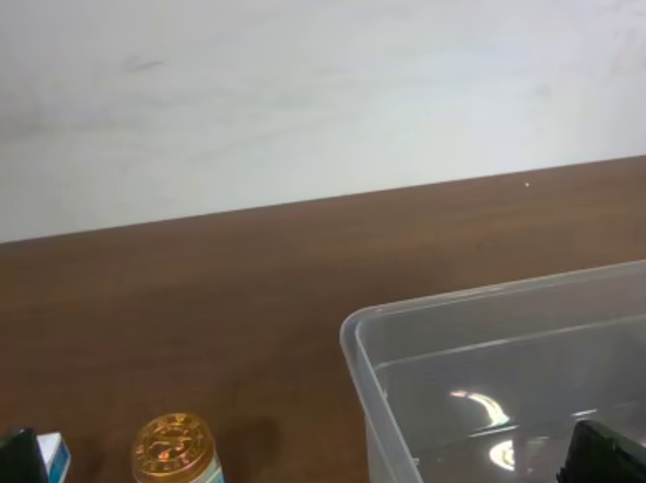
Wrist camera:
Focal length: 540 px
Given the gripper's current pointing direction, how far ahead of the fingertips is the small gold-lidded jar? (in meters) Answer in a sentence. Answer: That'd be 0.109 m.
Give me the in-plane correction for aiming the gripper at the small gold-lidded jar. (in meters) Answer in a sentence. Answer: Correction is 0.060 m to the left and 0.122 m down.
